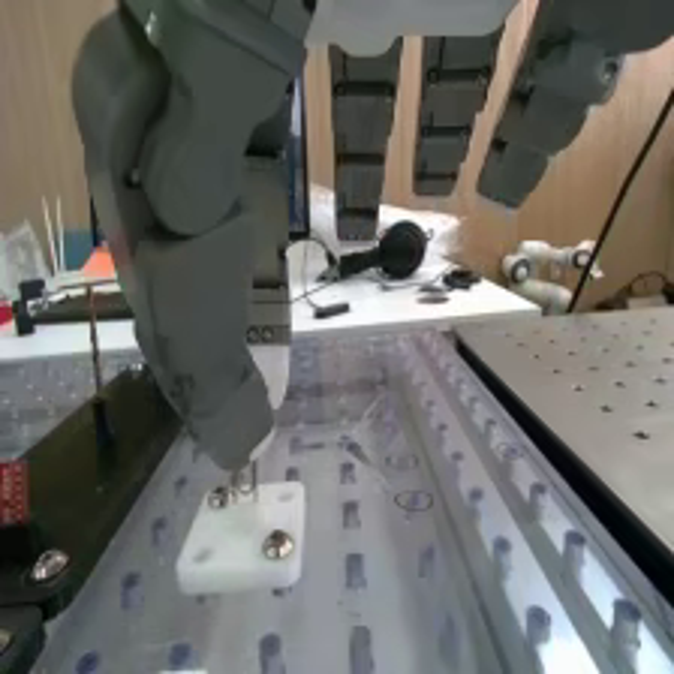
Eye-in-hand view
What distance is the small white block from the camera at? No need to be exact. Write numbers in words.
Answer:
thirteen centimetres
Can you tell how far the dark strip is from the camera? No need to be exact. Write numbers in words.
Answer:
seventeen centimetres
What is the true 3D distance from the dark strip to the small white block? No need to be exact. Write numbers in words.
Answer:
seven centimetres
How wide must the gripper open to fit around the small white block? No need to be exact. Write numbers in words.
Answer:
four centimetres
